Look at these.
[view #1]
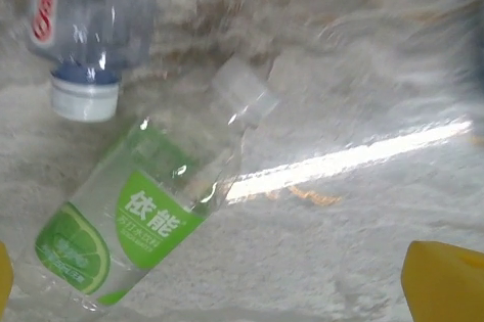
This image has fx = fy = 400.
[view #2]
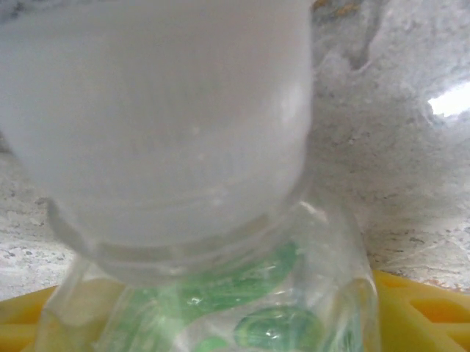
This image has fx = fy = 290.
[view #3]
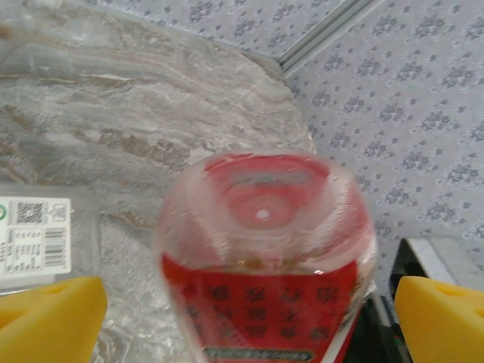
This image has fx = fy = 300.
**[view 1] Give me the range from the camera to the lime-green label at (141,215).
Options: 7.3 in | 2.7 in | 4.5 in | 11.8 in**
7.3 in

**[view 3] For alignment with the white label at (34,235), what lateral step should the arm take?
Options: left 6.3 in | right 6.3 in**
left 6.3 in

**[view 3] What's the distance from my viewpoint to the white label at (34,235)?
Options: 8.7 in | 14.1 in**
8.7 in

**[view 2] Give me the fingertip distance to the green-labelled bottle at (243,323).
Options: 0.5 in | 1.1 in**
0.5 in

